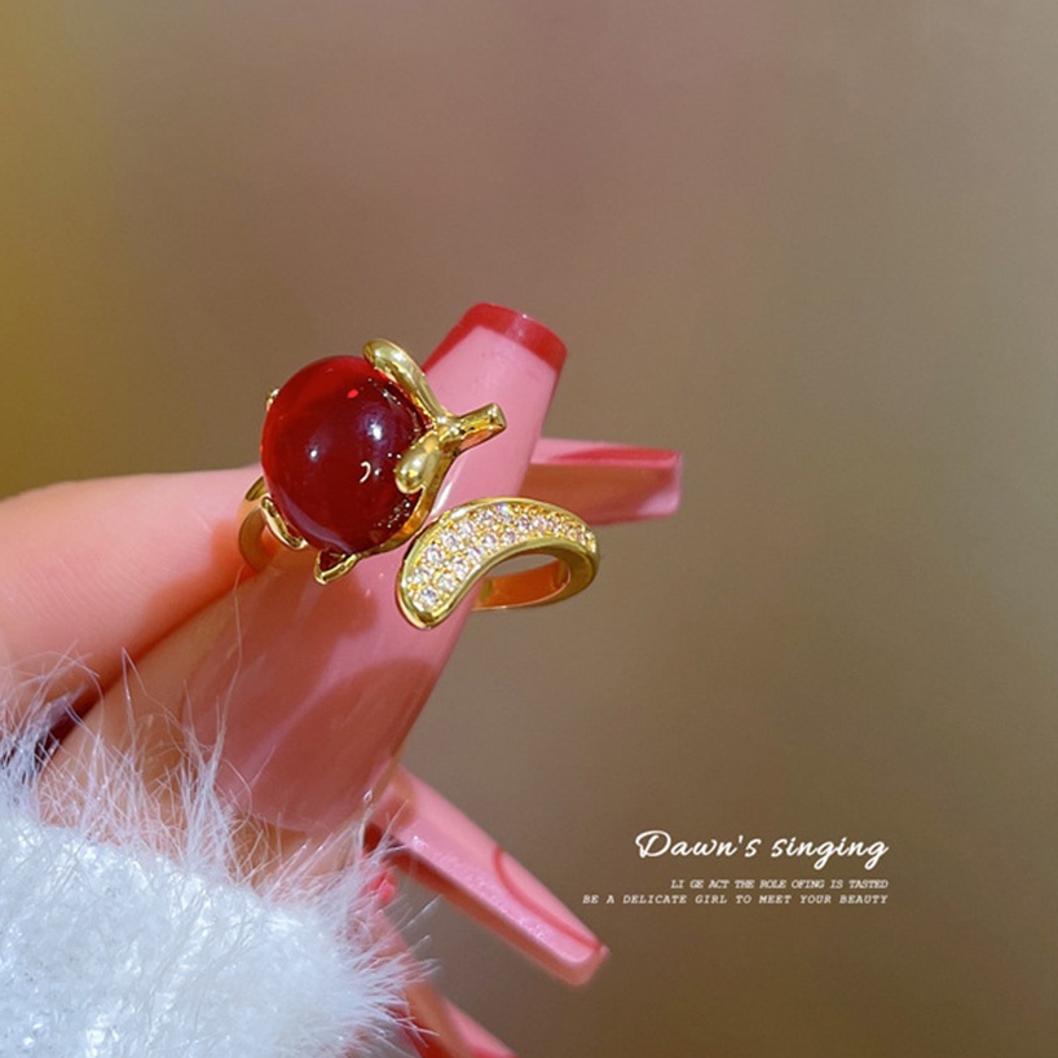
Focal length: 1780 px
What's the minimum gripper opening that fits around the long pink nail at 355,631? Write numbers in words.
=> one centimetre
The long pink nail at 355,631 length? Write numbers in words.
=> three centimetres
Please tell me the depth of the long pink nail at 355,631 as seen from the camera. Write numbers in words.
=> eleven centimetres
